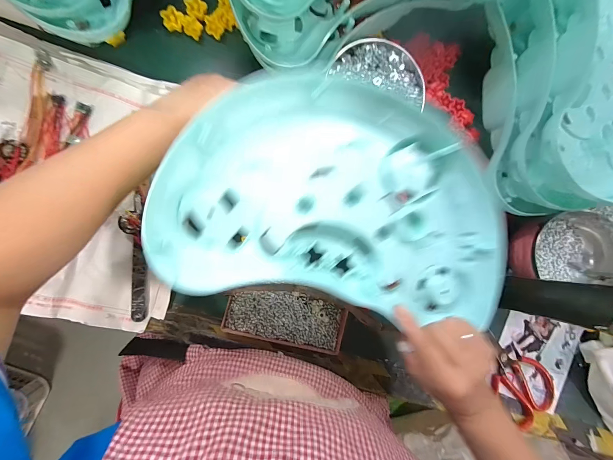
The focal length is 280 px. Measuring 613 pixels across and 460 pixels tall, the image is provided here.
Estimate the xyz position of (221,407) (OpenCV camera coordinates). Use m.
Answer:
(-0.059, 0.123, 0.195)

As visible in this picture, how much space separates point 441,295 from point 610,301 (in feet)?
0.417

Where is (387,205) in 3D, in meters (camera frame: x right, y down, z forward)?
(0.085, -0.026, 0.296)

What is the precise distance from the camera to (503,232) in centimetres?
28.4

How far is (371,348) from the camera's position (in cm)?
40.6

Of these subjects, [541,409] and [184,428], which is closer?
[184,428]

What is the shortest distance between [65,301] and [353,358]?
37.3 cm

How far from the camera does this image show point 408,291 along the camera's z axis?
0.306m

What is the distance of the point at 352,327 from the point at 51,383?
1.120 metres

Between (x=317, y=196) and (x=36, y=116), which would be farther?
(x=36, y=116)

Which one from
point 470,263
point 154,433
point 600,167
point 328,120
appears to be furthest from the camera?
point 600,167

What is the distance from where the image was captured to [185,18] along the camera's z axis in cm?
35.5

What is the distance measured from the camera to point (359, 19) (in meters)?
0.343

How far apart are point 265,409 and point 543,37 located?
50.7 cm

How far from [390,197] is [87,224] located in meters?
0.276

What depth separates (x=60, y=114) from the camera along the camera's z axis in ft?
1.083

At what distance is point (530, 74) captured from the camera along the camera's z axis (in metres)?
0.351

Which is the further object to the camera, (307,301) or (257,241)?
(307,301)

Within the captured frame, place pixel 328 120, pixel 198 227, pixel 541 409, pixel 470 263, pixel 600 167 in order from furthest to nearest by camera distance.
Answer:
pixel 541 409 → pixel 600 167 → pixel 470 263 → pixel 328 120 → pixel 198 227

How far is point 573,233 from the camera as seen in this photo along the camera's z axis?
397 mm

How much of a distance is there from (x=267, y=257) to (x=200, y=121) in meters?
0.132

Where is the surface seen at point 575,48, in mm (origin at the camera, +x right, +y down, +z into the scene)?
(304, -205, 317)

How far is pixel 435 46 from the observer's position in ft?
1.350
